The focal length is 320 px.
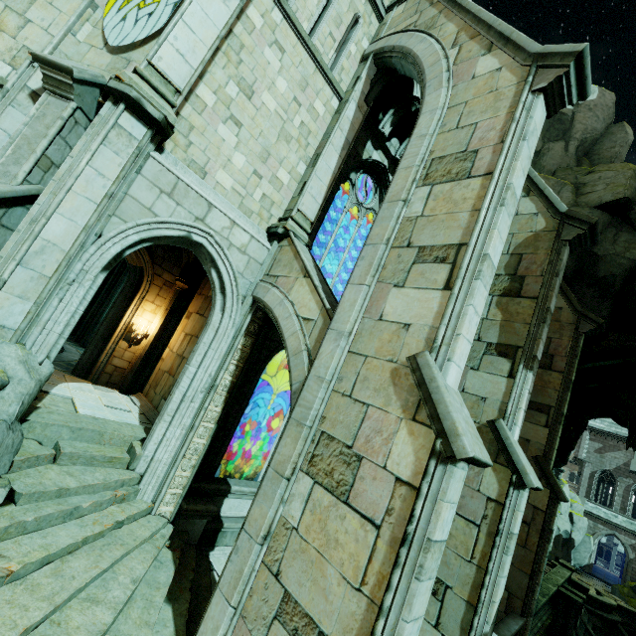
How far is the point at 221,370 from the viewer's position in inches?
300

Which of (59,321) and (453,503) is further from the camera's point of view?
(59,321)

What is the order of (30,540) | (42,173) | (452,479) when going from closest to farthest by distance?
(452,479)
(30,540)
(42,173)

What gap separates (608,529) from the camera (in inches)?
1431

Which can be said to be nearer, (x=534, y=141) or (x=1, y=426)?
(x=1, y=426)

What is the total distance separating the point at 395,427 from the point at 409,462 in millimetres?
460

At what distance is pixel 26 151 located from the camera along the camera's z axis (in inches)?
213

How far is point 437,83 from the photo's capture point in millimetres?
6863

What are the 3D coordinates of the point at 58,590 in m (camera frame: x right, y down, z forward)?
(-3.54, 3.72, 4.33)

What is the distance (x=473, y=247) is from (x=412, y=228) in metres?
1.23

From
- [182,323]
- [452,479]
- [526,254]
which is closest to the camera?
[452,479]

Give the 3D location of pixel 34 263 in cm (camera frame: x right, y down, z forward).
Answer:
(-457, -87, 512)

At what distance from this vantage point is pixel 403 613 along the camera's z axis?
11.2 feet

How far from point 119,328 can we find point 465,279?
11.4 meters

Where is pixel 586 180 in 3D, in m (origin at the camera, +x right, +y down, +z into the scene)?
(11.84, -6.06, 14.01)

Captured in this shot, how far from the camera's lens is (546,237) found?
8.33 meters

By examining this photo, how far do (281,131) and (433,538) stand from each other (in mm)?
9281

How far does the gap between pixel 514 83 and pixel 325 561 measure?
8.08m

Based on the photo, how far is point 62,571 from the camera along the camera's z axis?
4.63 meters

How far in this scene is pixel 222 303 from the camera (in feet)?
25.7

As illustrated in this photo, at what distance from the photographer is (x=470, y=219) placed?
16.1ft

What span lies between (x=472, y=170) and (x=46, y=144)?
7.27 meters

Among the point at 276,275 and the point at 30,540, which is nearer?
the point at 30,540
